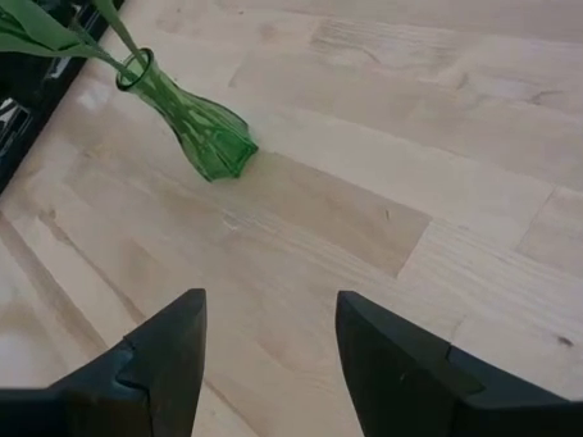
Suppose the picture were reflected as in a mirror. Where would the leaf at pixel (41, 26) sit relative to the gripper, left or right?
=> right
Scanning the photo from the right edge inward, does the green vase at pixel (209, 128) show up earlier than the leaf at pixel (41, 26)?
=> yes
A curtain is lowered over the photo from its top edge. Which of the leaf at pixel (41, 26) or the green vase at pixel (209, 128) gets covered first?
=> the leaf
